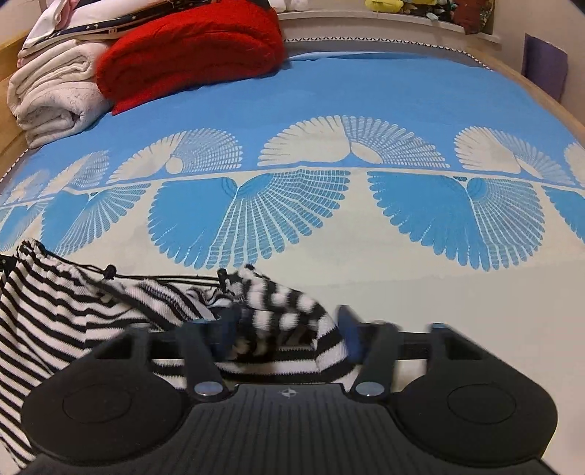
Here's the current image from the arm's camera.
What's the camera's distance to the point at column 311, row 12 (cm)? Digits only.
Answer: 81.3
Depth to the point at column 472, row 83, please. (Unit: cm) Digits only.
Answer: 54.3
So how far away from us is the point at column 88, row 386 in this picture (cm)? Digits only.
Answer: 4.6
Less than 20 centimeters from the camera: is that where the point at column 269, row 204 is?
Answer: no
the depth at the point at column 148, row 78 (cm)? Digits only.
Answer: 61.0
